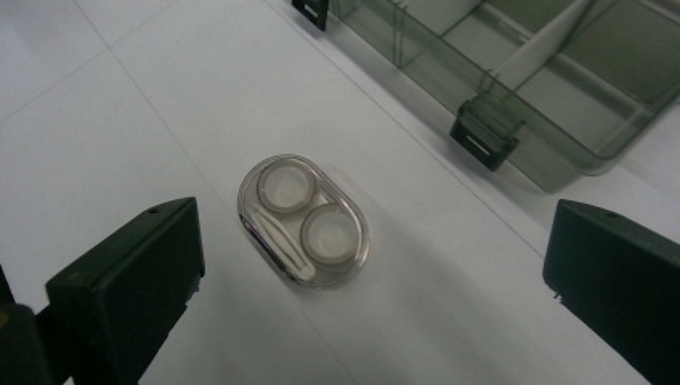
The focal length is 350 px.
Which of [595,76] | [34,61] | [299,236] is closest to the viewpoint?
[299,236]

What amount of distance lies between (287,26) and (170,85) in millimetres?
76

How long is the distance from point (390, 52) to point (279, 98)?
0.063m

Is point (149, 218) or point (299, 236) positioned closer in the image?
point (149, 218)

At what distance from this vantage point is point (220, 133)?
0.611 ft

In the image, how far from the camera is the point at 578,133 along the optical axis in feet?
0.527

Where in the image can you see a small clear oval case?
(302,220)

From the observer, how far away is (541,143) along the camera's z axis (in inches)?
5.12

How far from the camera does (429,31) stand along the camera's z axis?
0.451 ft

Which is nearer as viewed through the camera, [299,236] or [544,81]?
[299,236]

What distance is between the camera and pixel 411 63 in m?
0.165

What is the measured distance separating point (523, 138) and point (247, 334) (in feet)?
0.459

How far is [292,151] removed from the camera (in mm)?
178

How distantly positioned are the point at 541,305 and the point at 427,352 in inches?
1.97

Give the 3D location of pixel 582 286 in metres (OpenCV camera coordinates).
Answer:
(0.057, 0.022, 0.081)

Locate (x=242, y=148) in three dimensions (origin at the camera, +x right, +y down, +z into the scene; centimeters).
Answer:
(-5.0, -2.3, 18.2)

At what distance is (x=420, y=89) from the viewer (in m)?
0.178

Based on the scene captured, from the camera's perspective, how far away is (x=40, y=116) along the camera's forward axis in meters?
0.206
